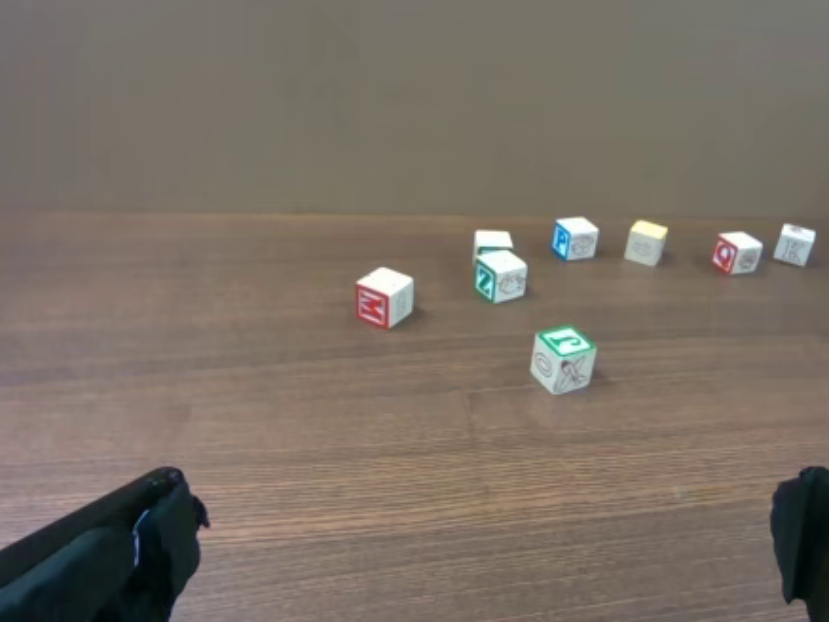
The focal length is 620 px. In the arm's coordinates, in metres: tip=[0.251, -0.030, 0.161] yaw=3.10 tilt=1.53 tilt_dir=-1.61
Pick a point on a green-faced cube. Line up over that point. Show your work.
Green-faced cube: pixel (560, 357)
Spot straight below the gripper: below the image
Error right in the image: about 0.054 m
Error up in the image: about 0.248 m
Image right, in the arm's axes = (cos(yaw), sin(yaw)) = (cos(3.10), sin(3.10)) = (-0.999, 0.042)
Image up, in the arm's axes = (-sin(yaw), cos(yaw)) = (-0.042, -0.999)
Move = error right * image right + error up * image up = 0.054 * (-0.999, 0.042) + 0.248 * (-0.042, -0.999) = (-0.064, -0.245) m
Target = tip + move = (0.251, -0.030) + (-0.064, -0.245) = (0.187, -0.275) m
Length of the move = sqrt((-0.064)^2 + (-0.245)^2) = 0.253 m
Lined up to begin with (within 0.02 m)? 0.253 >= 0.02, so no
